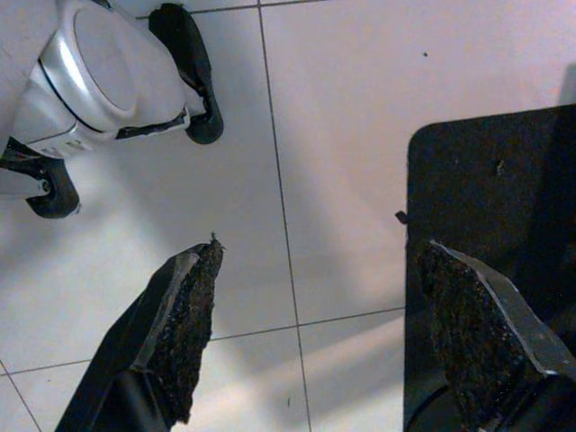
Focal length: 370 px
Input: For this image, determine the depth of pixel (73,127). [cm] Answer in a sentence.
Output: Pixel (73,127) is at a depth of 18.9 centimetres.
Input: What's the straight distance from pixel (112,180) over to pixel (327,156) in cm? Answer in a sentence.
Output: Going straight from pixel (112,180) to pixel (327,156) covers 36.0 centimetres.
Input: Out of pixel (307,387) and pixel (105,108), which is closer in? Answer in a sentence.
Output: Of pixel (105,108) and pixel (307,387), the one nearer the lens is pixel (105,108).
Input: Is pixel (402,114) less than 20 centimetres away from where the picture was taken? (Y/N)
Output: N
